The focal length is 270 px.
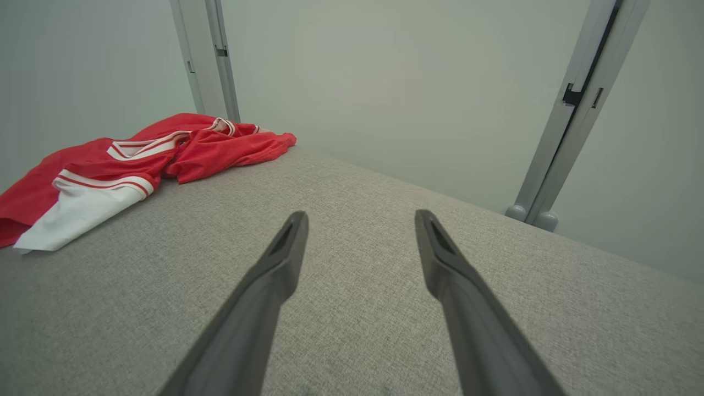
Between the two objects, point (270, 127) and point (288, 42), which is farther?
point (270, 127)

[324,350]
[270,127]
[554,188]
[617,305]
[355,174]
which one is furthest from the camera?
[270,127]

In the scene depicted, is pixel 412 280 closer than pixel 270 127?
Yes

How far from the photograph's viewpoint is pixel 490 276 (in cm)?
22.3

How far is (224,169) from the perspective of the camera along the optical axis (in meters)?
0.36

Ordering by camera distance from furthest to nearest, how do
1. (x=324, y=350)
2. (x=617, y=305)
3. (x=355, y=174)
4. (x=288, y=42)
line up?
(x=288, y=42) > (x=355, y=174) > (x=617, y=305) > (x=324, y=350)

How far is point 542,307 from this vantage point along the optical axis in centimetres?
20.1

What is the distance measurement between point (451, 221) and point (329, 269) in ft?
0.49

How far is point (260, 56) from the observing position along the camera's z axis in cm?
74.2

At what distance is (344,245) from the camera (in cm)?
24.8

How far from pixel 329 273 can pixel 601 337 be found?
0.20 m

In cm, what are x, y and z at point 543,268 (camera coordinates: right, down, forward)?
(17.0, 6.5, 23.9)

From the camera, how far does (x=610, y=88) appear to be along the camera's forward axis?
0.40 m

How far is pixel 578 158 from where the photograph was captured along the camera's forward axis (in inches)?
17.98

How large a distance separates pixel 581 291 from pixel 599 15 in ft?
1.35

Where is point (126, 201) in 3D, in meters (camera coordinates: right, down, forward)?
(-0.238, 0.006, 0.280)

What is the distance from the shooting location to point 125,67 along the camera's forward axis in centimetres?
63.5

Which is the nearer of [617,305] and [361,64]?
[617,305]

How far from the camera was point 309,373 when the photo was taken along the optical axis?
0.505ft

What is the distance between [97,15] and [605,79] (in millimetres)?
991

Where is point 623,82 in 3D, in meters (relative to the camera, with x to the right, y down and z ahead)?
(0.401, -0.168, 0.383)

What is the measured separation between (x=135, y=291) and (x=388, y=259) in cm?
20.2

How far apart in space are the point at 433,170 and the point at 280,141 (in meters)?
0.35
